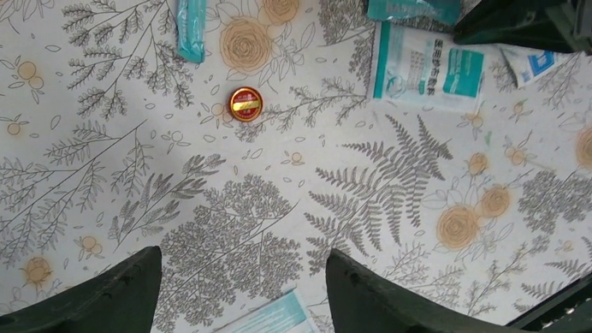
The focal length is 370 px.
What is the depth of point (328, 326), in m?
0.32
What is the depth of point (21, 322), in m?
0.07
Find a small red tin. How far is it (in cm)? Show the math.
Location: (245, 100)
Edges: (229, 104), (263, 104)
Size in pixels = 263 - 229 = 34 px
Real size ~ 2.5 cm
Distance from the camera = focal length * real size / size in pixels = 370 * 2.5 / 34 = 27.2 cm
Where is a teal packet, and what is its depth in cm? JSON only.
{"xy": [195, 38], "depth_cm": 26.3}
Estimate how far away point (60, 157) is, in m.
0.27
